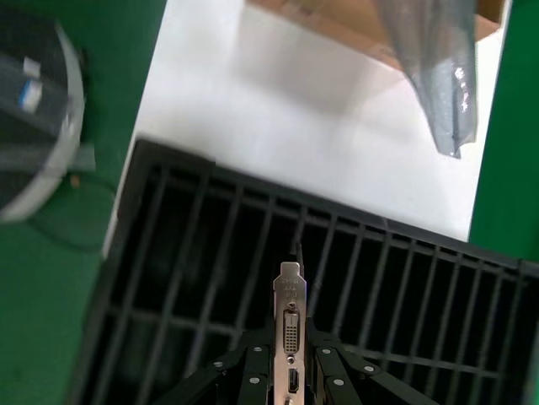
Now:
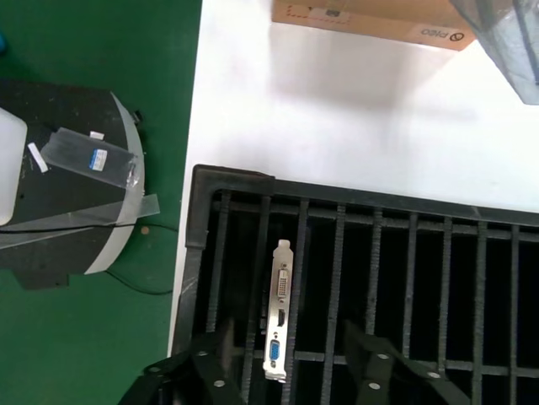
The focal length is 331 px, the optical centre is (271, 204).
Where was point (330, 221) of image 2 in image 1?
[260, 210]
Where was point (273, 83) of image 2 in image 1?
[235, 64]
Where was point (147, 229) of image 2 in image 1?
[78, 180]
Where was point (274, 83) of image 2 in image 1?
[236, 65]
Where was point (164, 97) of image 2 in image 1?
[119, 42]
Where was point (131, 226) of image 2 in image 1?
[60, 175]
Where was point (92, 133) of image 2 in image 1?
[26, 60]
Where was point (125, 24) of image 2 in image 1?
out of view
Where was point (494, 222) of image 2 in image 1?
[398, 234]
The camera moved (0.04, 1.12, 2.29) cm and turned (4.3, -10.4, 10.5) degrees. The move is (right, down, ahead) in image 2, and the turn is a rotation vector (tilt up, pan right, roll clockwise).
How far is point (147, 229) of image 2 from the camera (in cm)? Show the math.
Match in image 1: (78, 180)
Lens distortion: small
Without the rotation = (78, 180) rotated by (-4.3, 10.4, -10.5) degrees = (152, 233)
Parallax in x = 152 − 147 = 5 px, too small to triangulate
Depth ≈ 109.1 cm
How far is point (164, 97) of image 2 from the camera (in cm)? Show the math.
Match in image 1: (119, 42)
Lens distortion: small
Without the rotation = (119, 42) rotated by (-4.3, 10.4, -10.5) degrees = (168, 103)
Parallax in y = 103 − 97 = 6 px, too small to triangulate
Depth ≈ 114.2 cm
